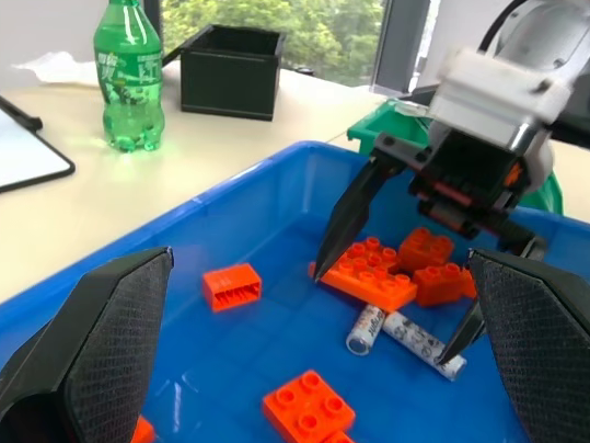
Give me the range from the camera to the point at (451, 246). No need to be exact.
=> About 30 cm from the camera.
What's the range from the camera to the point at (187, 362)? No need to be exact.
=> 21 cm.
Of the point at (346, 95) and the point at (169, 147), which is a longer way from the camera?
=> The point at (346, 95) is the more distant one.
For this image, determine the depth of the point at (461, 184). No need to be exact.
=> The depth is 21 cm.
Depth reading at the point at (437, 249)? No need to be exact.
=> Roughly 29 cm from the viewpoint.
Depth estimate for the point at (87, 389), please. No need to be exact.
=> I'd say 6 cm.
